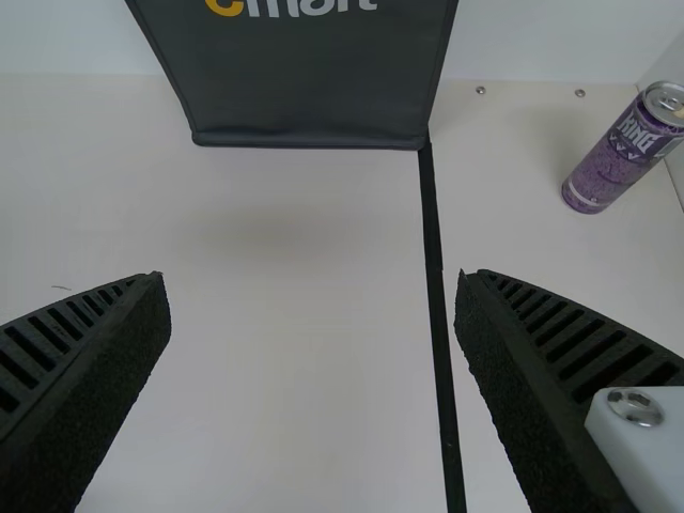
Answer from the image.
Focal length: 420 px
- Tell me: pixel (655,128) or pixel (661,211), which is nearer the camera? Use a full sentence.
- Weighing pixel (655,128) against pixel (661,211) for camera distance, the nearer is pixel (655,128).
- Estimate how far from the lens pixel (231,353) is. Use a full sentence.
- From the lens, pixel (231,353) is about 0.428 m away.
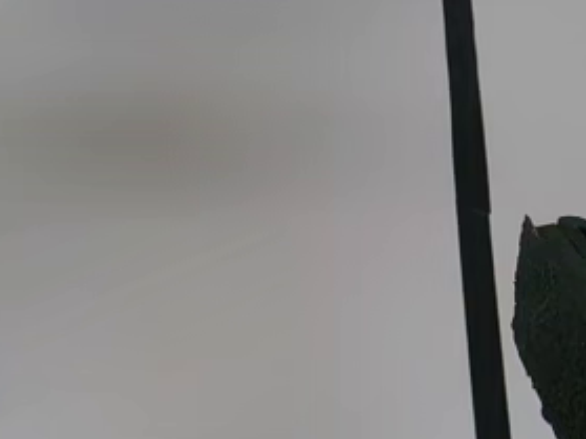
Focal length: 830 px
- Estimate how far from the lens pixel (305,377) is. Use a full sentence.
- From the lens, pixel (305,377) is about 0.432 m away.
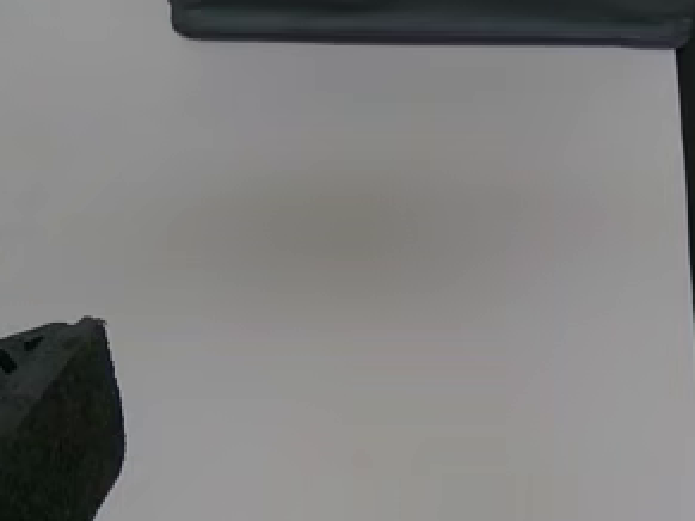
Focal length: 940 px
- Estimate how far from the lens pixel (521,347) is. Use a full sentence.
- From the lens, pixel (521,347) is about 0.452 m away.
